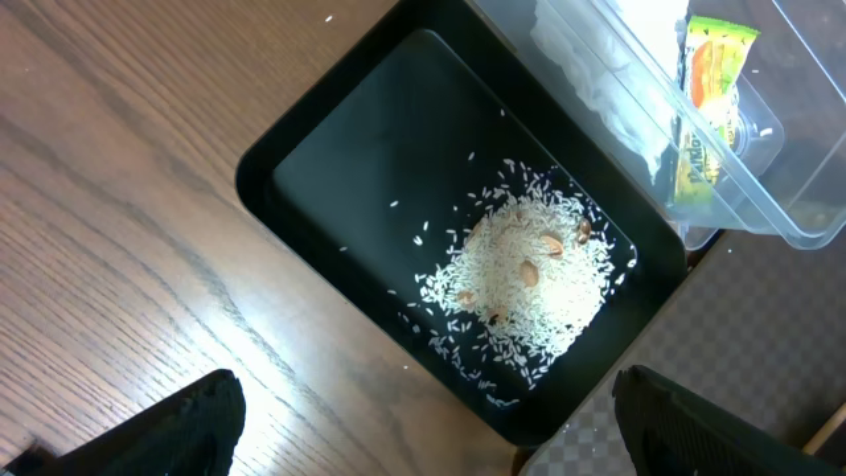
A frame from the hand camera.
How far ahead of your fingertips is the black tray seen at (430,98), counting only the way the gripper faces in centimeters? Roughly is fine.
25cm.
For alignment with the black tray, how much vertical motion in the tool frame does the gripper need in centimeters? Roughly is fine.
Up: 3cm.
